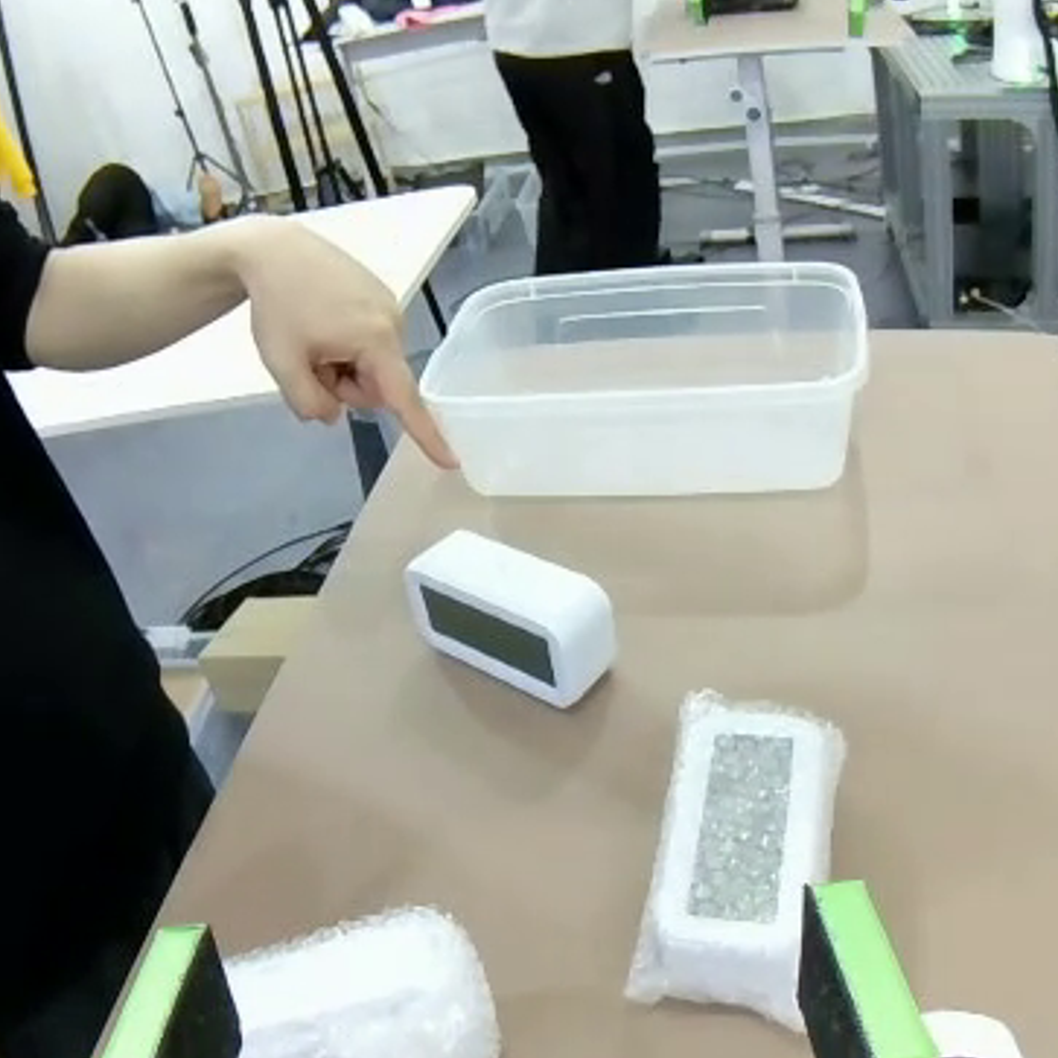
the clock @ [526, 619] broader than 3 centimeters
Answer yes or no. Yes
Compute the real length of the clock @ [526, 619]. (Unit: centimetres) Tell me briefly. Taking its longest dimension, the clock @ [526, 619] measures about 14.0 centimeters.
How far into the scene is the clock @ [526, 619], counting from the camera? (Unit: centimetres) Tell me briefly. The camera depth at the clock @ [526, 619] is 60.8 centimeters.
